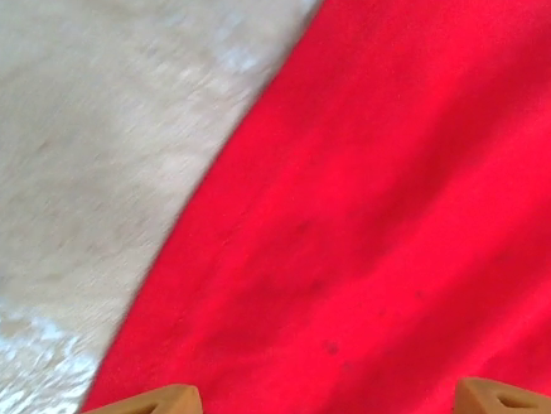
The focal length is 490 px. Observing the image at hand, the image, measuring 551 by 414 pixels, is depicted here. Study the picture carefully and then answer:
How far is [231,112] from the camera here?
12.8 cm

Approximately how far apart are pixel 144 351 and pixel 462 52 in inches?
4.99

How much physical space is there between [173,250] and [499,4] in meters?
0.126

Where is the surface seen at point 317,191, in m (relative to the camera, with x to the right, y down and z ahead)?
(0.012, -0.004, 0.139)

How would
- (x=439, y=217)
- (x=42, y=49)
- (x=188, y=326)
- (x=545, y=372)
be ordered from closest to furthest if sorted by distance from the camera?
(x=42, y=49), (x=188, y=326), (x=439, y=217), (x=545, y=372)

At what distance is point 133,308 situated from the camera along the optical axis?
12.5cm

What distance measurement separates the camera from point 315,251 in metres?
0.141

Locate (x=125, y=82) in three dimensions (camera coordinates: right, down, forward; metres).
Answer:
(-0.034, -0.029, 0.117)

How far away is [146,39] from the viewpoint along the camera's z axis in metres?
0.118

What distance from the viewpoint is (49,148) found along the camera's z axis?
11.4cm

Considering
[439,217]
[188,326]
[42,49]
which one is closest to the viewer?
[42,49]

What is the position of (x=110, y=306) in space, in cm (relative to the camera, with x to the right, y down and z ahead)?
(-4.0, 2.4, 12.4)

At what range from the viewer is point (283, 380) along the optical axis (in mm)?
144

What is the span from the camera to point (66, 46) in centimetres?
11.2

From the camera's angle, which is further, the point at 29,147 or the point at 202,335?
the point at 202,335

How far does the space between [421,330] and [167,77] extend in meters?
0.111

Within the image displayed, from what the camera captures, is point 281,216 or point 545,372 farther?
point 545,372

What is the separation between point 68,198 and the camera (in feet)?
0.383

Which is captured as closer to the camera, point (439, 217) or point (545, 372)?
point (439, 217)

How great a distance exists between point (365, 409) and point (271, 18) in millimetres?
120

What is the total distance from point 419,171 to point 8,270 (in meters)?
0.113

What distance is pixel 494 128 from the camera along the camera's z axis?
0.155 meters

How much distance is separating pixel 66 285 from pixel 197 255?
0.102 feet
